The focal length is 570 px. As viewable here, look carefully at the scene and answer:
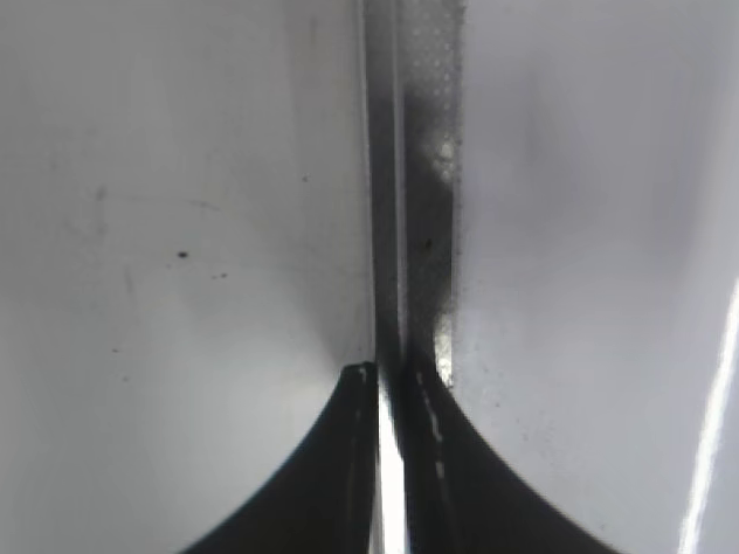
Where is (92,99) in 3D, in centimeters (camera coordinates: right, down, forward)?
(-4.9, -3.1, 10.1)

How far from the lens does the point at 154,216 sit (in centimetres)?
11.1

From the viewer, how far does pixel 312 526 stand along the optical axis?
0.220ft

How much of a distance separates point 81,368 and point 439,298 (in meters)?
0.08

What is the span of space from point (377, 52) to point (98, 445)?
0.11 metres

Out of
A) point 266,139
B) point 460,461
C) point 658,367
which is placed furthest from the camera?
point 658,367

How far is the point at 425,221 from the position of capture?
112 mm

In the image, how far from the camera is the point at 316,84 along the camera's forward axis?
0.332 ft

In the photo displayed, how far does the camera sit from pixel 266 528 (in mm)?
66

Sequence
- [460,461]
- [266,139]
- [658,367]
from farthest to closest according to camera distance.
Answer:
1. [658,367]
2. [266,139]
3. [460,461]

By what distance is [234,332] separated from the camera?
12.2 centimetres

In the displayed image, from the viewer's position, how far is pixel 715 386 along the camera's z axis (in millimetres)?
131

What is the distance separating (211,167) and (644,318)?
0.09 m

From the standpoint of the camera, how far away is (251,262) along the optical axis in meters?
0.12

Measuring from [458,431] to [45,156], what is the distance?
8.7cm

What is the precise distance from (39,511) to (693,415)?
15.6cm

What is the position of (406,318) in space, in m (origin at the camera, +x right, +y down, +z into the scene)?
(0.008, 0.009, 0.120)

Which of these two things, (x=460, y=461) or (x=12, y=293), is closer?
(x=460, y=461)

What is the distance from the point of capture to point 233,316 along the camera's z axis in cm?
12.0

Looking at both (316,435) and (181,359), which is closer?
(316,435)

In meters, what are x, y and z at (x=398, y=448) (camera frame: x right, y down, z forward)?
(0.007, 0.039, 0.133)

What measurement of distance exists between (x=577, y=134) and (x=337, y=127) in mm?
45

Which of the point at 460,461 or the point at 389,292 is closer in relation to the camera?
the point at 460,461
